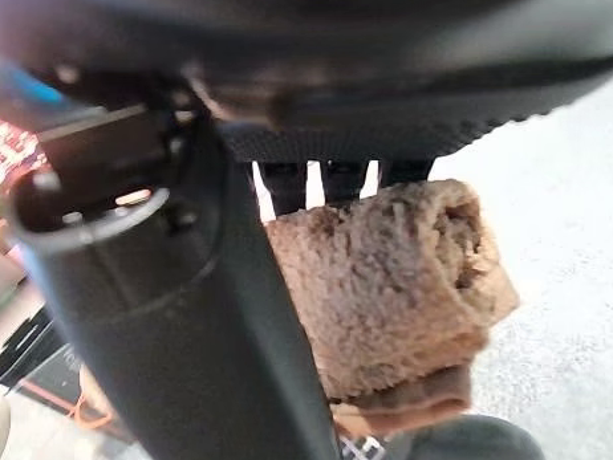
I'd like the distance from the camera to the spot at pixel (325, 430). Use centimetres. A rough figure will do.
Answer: 7
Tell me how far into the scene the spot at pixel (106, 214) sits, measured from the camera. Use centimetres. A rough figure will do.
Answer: 5
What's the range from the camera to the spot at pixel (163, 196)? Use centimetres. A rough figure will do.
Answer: 5
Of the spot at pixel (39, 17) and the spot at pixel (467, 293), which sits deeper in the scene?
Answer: spot at pixel (467, 293)
